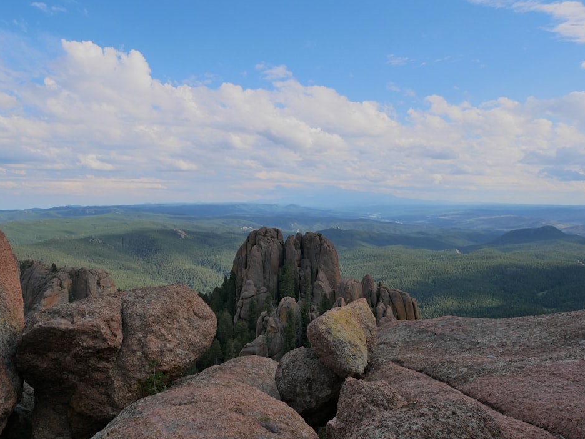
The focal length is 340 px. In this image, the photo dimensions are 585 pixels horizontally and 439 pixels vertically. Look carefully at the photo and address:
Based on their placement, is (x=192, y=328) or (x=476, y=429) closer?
(x=476, y=429)

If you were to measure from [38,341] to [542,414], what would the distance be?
58.6 feet

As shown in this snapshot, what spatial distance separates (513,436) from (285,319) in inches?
2367

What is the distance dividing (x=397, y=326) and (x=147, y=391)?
16.8 metres

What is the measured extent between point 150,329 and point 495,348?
55.9ft

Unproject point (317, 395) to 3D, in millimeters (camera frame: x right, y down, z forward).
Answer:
(1160, 8403, 16225)

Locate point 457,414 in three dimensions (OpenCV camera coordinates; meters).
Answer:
(3.98, 4.74, 8.34)

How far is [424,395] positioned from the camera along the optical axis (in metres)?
12.9

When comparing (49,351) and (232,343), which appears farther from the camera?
(232,343)

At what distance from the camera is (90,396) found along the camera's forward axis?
13788 millimetres

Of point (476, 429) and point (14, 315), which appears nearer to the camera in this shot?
point (476, 429)

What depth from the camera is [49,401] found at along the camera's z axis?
45.7ft

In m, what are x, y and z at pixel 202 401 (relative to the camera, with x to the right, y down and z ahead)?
(-3.10, 6.31, 11.73)

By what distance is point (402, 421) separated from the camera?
8.31 meters

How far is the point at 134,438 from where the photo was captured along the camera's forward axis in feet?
31.2

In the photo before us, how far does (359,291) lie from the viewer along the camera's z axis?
258ft

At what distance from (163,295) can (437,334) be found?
52.9 ft

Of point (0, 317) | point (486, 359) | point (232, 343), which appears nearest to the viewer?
point (0, 317)

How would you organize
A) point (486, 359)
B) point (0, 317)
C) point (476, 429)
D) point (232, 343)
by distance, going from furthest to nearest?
point (232, 343)
point (486, 359)
point (0, 317)
point (476, 429)

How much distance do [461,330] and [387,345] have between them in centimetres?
457

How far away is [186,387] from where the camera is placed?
13783 millimetres

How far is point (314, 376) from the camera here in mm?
16593

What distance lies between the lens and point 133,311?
15.2 meters
